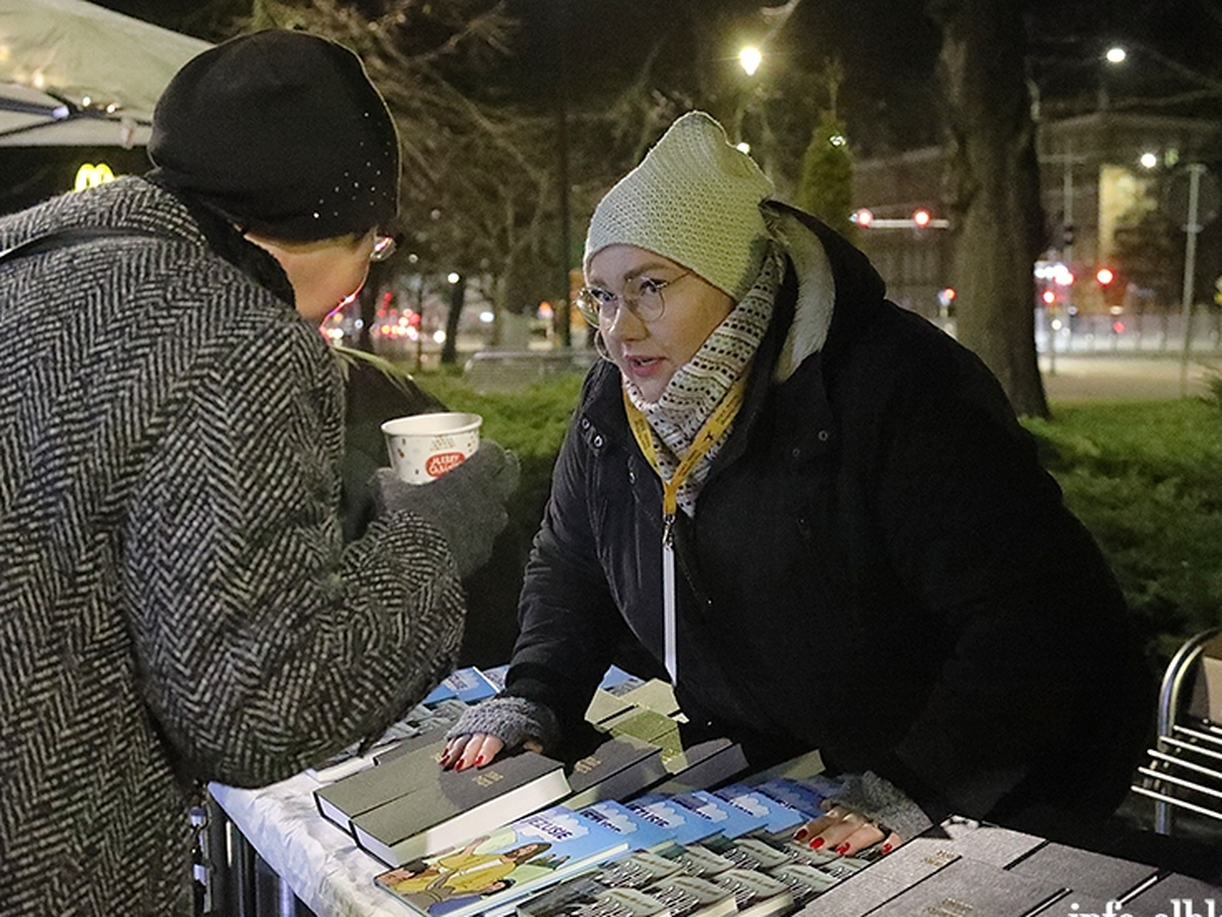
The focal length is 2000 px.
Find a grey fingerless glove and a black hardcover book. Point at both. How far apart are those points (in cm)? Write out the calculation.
Grey fingerless glove: pixel (459, 502), depth ≈ 187.5 cm
Black hardcover book: pixel (905, 874), depth ≈ 187.7 cm
Gap in the image plane ≈ 54.6 cm
Depth gap = 187.7 - 187.5 = 0.2 cm
Distance = sqrt(gap in the image plane^2 + depth gap^2) = sqrt(54.6^2 + 0.2^2) = 54.6 cm
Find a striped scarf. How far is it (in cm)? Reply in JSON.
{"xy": [709, 381], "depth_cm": 221.1}
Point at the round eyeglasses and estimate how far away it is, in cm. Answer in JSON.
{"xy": [631, 298], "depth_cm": 229.4}
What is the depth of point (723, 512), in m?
2.222
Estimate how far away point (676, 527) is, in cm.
225.2
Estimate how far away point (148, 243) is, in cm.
169.9
